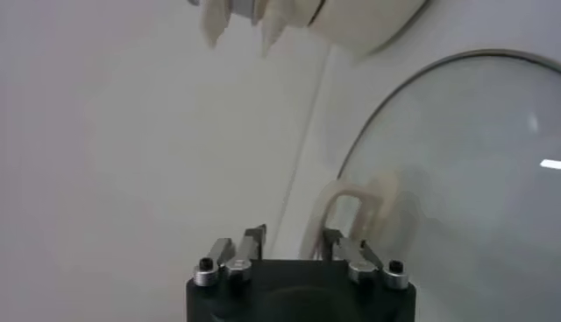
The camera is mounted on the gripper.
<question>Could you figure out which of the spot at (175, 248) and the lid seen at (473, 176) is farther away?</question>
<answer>the spot at (175, 248)</answer>
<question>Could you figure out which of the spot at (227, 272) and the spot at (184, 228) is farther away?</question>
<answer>the spot at (184, 228)</answer>
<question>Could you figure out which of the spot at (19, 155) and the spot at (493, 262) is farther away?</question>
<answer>the spot at (19, 155)</answer>
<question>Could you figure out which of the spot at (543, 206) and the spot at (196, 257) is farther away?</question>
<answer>the spot at (196, 257)</answer>
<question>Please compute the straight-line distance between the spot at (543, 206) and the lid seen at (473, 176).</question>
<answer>4.0 cm</answer>
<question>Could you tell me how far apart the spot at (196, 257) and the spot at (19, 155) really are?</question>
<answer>38.8 cm</answer>
